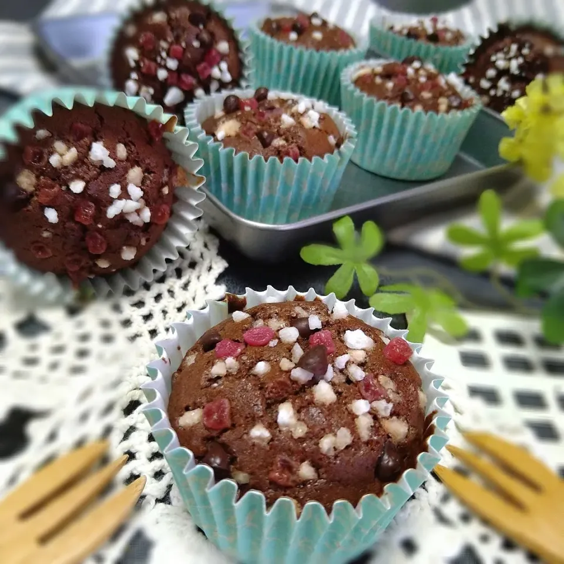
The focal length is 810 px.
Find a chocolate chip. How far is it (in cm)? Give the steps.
Position in the image: (388, 463)
Edges: (384, 481), (393, 443)
Apparent size = √((393 - 384)² + (481 - 443)²) = 39 px
Real size ≈ 1.0 cm
Distance from the camera = focal length × real size / apparent size = 810 × 1.0 / 39 = 20.8 cm
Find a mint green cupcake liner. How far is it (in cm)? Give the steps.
Position in the image: (269, 175)
Edges: (190, 137), (336, 187)
Apparent size = √((336 - 190)² + (187 - 137)²) = 154 px
Real size ≈ 6.3 cm
Distance from the camera = focal length × real size / apparent size = 810 × 6.3 / 154 = 33.1 cm
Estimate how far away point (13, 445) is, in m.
0.166
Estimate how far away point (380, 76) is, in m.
0.393
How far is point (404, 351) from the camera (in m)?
0.232
